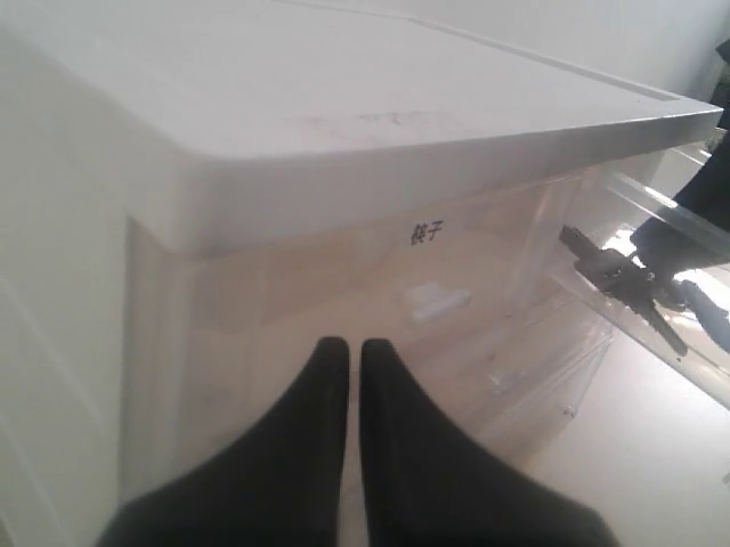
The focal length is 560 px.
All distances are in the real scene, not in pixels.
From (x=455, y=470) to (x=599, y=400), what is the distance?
39.6 cm

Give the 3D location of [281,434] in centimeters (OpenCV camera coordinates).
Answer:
(-1.1, 2.6, 7.7)

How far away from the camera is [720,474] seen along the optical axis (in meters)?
0.37

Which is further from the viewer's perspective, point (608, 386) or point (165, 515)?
point (608, 386)

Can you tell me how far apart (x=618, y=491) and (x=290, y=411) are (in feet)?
1.07

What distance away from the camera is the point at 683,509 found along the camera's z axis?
33.7 centimetres

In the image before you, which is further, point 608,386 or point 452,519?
point 608,386

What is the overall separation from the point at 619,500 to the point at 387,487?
1.094 feet

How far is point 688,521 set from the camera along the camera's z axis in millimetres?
330

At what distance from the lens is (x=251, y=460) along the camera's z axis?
0.07 metres

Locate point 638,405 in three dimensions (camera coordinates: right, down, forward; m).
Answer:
(0.204, 0.116, 0.419)

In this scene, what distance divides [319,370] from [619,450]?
13.53 inches

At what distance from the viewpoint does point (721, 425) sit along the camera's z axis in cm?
41.8

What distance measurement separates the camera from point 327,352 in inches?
4.17

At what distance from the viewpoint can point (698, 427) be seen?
1.345 ft

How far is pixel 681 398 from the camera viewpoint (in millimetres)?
439

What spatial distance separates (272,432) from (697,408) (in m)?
0.45

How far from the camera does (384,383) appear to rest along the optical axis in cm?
9.2

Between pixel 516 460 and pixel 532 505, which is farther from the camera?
pixel 516 460

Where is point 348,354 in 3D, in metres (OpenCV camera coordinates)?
(-0.003, 0.020, 0.105)

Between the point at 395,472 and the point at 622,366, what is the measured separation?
452mm
